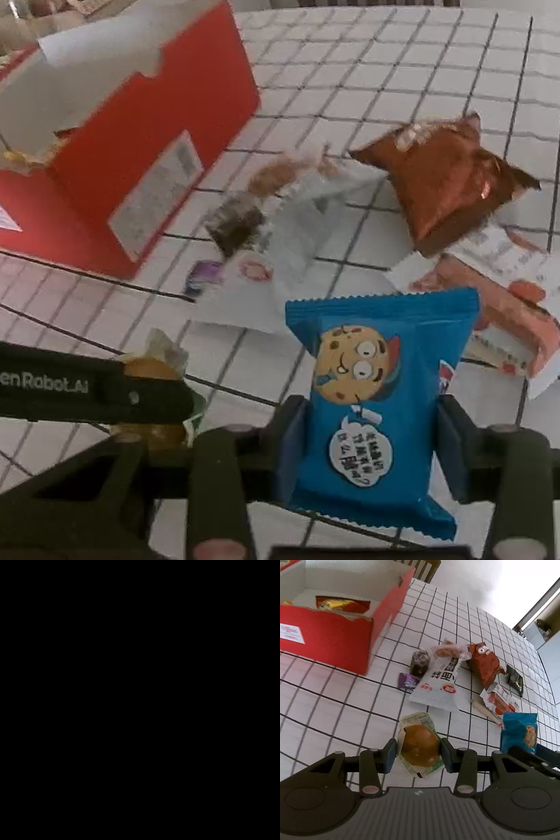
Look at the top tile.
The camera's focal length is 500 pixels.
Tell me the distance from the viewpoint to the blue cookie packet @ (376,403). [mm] Somewhere near 124 mm.
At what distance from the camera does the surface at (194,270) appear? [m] 0.311 m from the camera.
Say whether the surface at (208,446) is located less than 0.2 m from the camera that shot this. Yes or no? Yes
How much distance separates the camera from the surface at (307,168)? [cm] About 26.3 cm.
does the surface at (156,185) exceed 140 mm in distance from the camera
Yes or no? Yes
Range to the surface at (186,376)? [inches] Looks like 10.6 in.
